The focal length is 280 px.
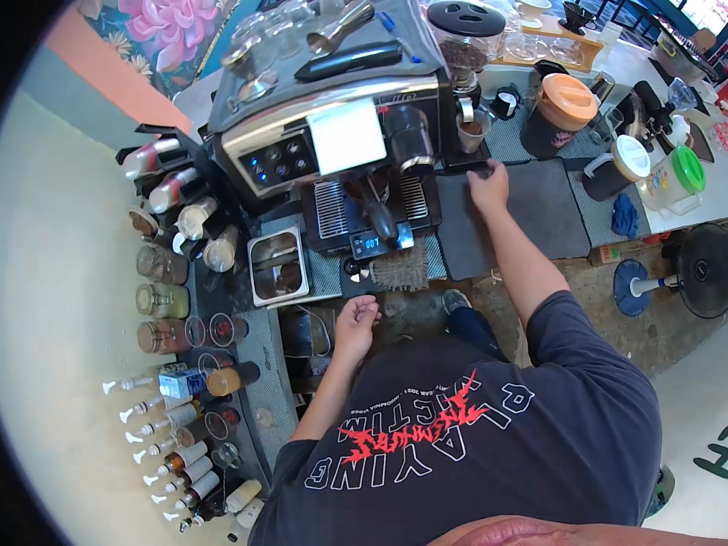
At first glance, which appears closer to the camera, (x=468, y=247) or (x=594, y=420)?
(x=594, y=420)

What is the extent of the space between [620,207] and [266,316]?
114.1 cm

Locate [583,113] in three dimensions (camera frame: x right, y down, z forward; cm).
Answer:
(49.5, -38.1, 42.1)

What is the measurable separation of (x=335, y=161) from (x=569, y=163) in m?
0.772

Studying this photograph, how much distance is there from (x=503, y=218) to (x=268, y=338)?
70.1 centimetres

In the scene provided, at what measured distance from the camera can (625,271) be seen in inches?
49.06

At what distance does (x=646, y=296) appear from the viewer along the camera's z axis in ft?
3.872

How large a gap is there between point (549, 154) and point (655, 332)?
1.792 m

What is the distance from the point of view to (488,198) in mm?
537

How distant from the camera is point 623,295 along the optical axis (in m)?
1.232

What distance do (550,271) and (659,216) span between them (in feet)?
2.466

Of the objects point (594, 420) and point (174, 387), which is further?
point (174, 387)

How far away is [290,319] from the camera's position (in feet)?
4.331

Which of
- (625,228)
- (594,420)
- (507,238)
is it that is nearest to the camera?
(594,420)

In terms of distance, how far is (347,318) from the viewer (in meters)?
0.552

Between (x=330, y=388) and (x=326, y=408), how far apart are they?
1.61 inches

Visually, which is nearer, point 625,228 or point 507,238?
point 507,238

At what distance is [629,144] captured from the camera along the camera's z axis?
1.290ft

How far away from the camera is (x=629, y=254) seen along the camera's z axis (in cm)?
124.9

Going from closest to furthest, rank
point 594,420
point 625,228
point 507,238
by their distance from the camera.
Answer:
1. point 594,420
2. point 507,238
3. point 625,228

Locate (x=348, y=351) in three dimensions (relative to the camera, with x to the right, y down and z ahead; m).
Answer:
(-0.032, 0.149, 0.522)

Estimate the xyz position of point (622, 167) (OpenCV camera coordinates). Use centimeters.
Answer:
(62.4, -26.7, 42.6)

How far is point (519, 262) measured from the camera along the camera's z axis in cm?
46.2
